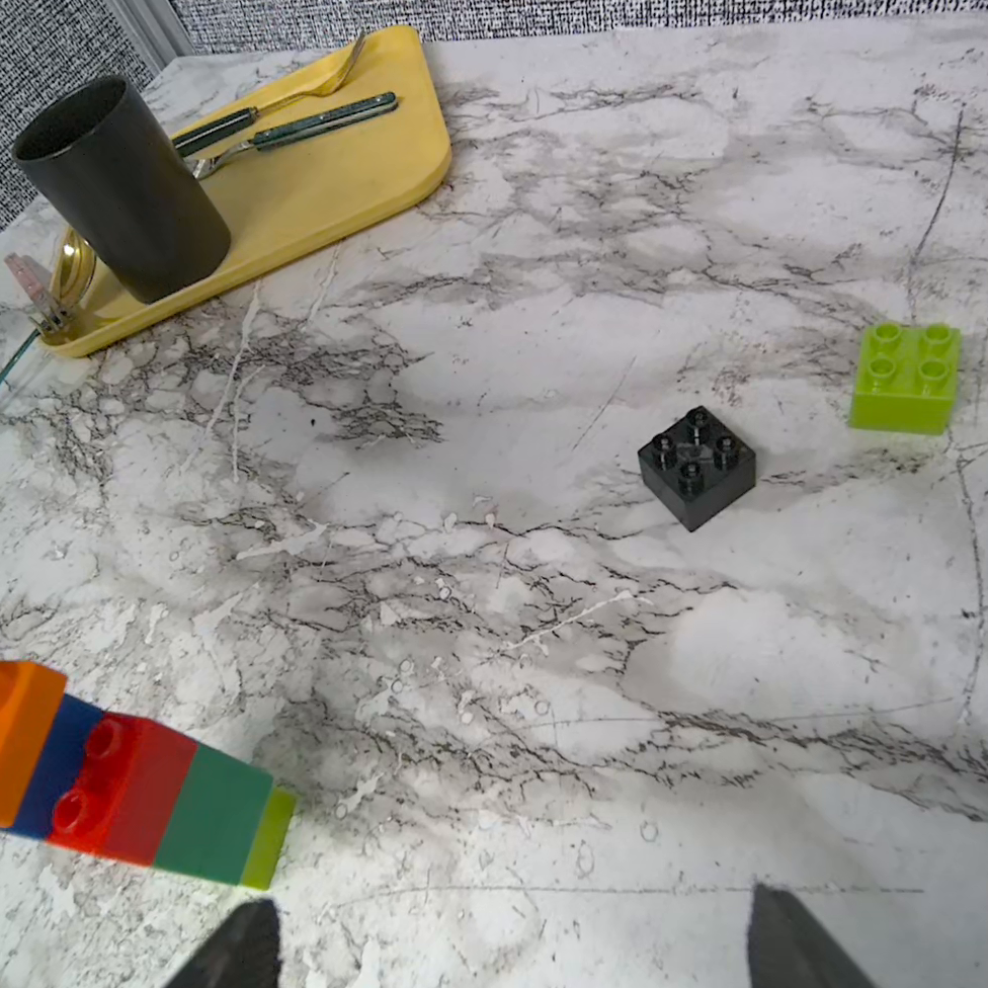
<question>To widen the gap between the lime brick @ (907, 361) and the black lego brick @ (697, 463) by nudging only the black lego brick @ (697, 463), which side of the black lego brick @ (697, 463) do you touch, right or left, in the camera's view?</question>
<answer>right</answer>
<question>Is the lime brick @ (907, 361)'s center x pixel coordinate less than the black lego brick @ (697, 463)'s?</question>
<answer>no</answer>
